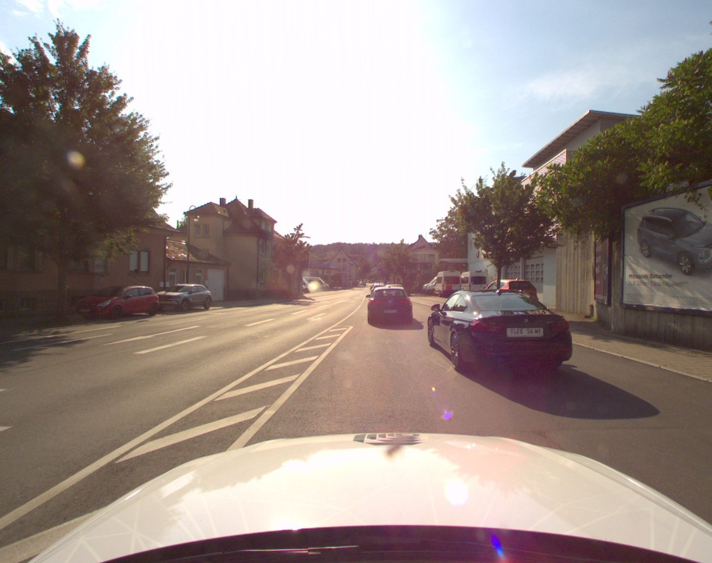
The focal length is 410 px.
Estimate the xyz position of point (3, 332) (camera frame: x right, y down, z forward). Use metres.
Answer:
(-11.69, 1.69, 14.31)

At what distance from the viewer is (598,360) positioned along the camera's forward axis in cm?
752

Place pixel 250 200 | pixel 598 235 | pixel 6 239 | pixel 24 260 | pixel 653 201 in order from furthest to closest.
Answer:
pixel 250 200 > pixel 24 260 > pixel 6 239 > pixel 598 235 > pixel 653 201

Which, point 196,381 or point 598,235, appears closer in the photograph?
point 196,381

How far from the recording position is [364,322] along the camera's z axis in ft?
54.3

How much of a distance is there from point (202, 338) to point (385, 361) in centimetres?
654

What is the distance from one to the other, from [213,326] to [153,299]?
7.74 metres

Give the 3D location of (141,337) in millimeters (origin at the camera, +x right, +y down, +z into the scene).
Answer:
(-6378, 1650, 12614)

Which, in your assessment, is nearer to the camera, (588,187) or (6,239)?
(588,187)

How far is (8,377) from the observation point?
7.35 meters

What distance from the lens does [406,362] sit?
7671mm

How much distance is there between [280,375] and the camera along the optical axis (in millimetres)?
6783

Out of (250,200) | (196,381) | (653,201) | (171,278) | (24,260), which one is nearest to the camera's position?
(196,381)

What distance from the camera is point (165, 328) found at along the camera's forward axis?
15.1 m

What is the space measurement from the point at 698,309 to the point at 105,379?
1139 cm

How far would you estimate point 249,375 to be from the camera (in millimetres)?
6897

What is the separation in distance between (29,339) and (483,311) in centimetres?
1349

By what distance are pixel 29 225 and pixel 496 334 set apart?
1716 cm

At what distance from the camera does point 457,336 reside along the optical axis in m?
7.03

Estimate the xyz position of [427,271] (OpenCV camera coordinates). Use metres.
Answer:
(10.15, -1.34, 56.33)

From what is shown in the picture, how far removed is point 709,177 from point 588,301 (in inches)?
391

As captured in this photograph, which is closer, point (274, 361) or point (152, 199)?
point (274, 361)

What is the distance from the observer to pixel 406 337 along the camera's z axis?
38.1 ft
